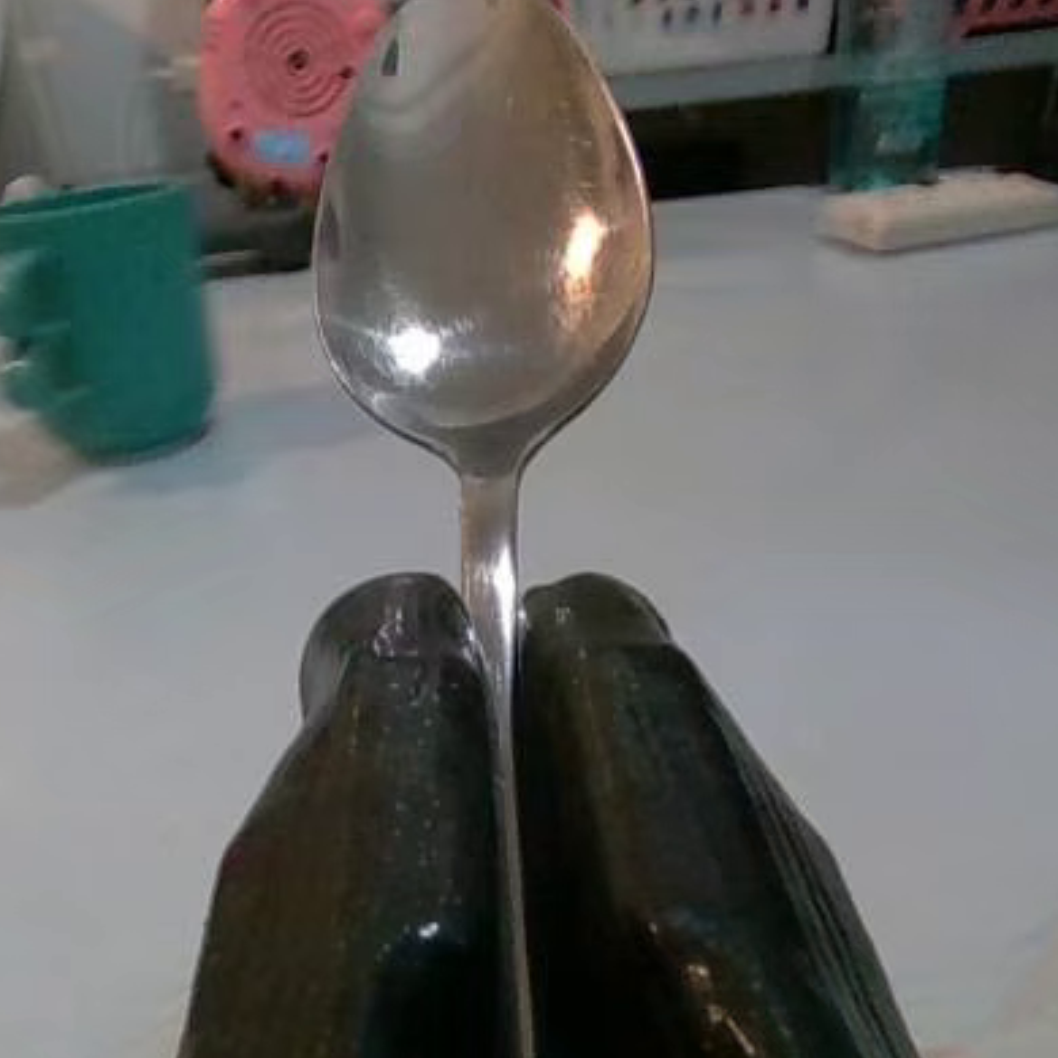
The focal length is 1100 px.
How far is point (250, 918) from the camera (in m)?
0.061
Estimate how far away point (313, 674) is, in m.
0.090
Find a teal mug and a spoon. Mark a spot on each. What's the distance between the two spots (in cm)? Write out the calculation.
Teal mug: at (96, 305), depth ≈ 38.6 cm
Spoon: at (481, 223), depth ≈ 12.0 cm
Difference in the image plane ≈ 13.2 cm
Depth difference = 38.6 - 12.0 = 26.6 cm
Distance = √(difference in the image plane² + depth difference²) = √(13.2² + 26.6²) = 29.7 cm
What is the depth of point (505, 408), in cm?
11.8
